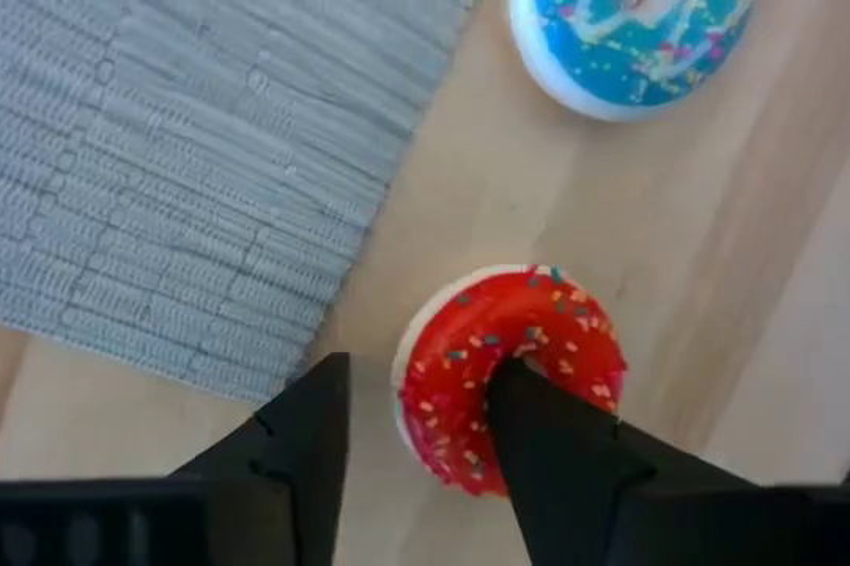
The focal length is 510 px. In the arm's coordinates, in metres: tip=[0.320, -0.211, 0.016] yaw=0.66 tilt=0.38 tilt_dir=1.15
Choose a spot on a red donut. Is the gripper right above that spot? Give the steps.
Red donut: pixel (461, 349)
Going straight down, the gripper lands at: (423, 376)
Offset right in the image: about 0.007 m
Offset up in the image: about 0.006 m
Image right, in the arm's axes = (cos(yaw), sin(yaw)) = (cos(0.66), sin(0.66)) = (0.790, 0.613)
Image up, in the arm's axes = (-sin(yaw), cos(yaw)) = (-0.613, 0.790)
Move = offset right * image right + offset up * image up = 0.007 * (0.790, 0.613) + 0.006 * (-0.613, 0.790) = (0.002, 0.009) m
Goal = tip + move = (0.320, -0.211) + (0.002, 0.009) = (0.322, -0.202) m
Distance to move = sqrt(0.002^2 + 0.009^2) = 0.009 m
Lined up (within 0.02 m)? 0.009 < 0.02, so yes
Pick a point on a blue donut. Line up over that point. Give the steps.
Blue donut: pixel (627, 52)
Going straight down, the gripper lands at: (423, 376)
Offset right in the image: about 0.043 m
Offset up in the image: about 0.067 m
Image right, in the arm's axes = (cos(yaw), sin(yaw)) = (cos(0.66), sin(0.66)) = (0.790, 0.613)
Image up, in the arm's axes = (-sin(yaw), cos(yaw)) = (-0.613, 0.790)
Move = offset right * image right + offset up * image up = 0.043 * (0.790, 0.613) + 0.067 * (-0.613, 0.790) = (-0.007, 0.079) m
Goal = tip + move = (0.320, -0.211) + (-0.007, 0.079) = (0.313, -0.132) m
Distance to move = sqrt((-0.007)^2 + 0.079^2) = 0.079 m
Lined up before the move (within 0.02 m)? 0.079 >= 0.02, so no
